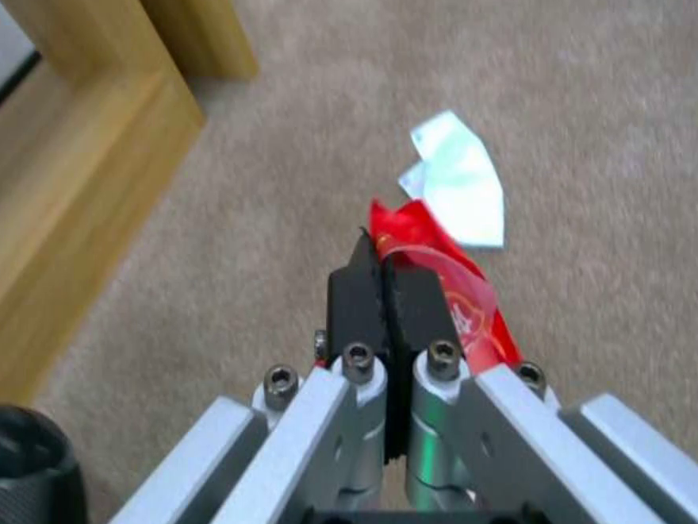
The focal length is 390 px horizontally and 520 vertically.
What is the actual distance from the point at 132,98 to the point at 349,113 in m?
0.313

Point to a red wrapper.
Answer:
(446, 282)

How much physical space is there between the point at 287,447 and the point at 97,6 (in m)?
0.639

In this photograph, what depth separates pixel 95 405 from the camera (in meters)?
0.438

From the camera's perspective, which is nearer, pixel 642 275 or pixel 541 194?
pixel 642 275

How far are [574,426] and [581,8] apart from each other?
543 mm

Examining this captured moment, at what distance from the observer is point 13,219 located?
1.577 ft

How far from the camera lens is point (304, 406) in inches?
2.99

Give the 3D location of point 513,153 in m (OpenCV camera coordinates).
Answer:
(0.179, -0.089, 0.418)

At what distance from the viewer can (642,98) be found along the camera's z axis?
39.9 centimetres

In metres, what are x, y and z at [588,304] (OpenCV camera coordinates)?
(0.206, 0.027, 0.331)

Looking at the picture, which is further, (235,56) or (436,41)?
(235,56)

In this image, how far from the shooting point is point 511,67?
1.550 ft

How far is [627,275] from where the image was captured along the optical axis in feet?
1.087

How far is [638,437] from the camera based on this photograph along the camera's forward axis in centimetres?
6.9

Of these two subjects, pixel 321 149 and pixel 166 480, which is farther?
pixel 321 149

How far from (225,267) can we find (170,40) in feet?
1.294

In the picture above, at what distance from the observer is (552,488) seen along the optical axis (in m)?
0.061
